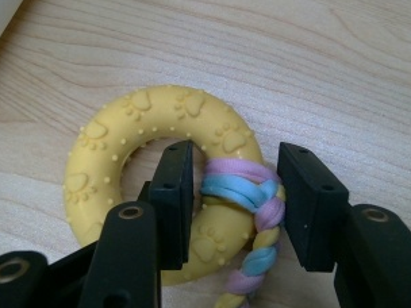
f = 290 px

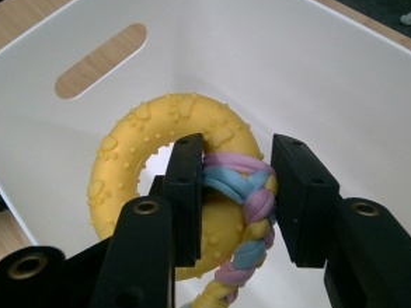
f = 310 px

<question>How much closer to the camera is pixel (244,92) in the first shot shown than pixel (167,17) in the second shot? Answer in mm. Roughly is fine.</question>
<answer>119</answer>
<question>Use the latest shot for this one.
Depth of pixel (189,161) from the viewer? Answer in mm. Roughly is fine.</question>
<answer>84</answer>
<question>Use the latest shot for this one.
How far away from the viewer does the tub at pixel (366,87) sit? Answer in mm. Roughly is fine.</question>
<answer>182</answer>
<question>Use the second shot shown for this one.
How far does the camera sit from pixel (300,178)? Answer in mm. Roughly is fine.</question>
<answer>76</answer>
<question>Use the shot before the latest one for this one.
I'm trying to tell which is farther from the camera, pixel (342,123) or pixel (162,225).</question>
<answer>pixel (342,123)</answer>
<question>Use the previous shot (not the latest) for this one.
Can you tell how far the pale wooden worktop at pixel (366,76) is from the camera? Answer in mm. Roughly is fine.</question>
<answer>120</answer>
